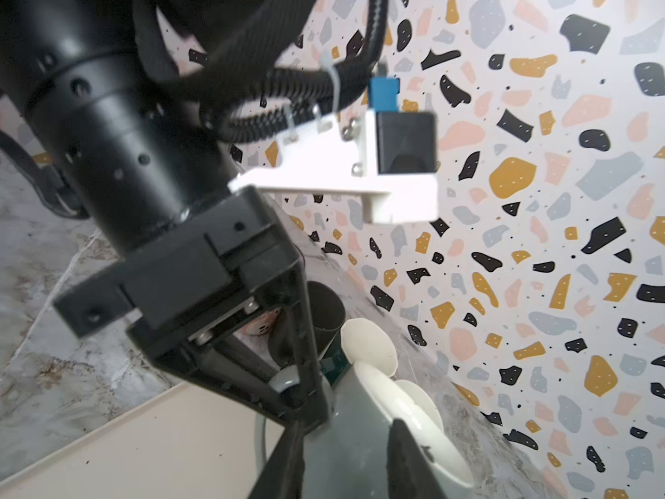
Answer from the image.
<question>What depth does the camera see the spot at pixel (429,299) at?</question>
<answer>61.6 centimetres.</answer>
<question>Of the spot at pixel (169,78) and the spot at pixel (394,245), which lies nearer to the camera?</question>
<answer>The spot at pixel (169,78) is in front.</answer>
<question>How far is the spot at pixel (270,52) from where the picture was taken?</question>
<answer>That's 10.7 centimetres.</answer>
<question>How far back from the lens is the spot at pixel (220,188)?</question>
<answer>The camera is 12.3 centimetres from the spot at pixel (220,188).</answer>
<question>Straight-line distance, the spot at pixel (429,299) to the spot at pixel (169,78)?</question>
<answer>roughly 58.0 centimetres</answer>
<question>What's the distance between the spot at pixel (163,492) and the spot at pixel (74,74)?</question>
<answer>About 33.7 centimetres.</answer>
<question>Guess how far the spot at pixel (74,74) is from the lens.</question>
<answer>Maybe 10.5 centimetres.</answer>
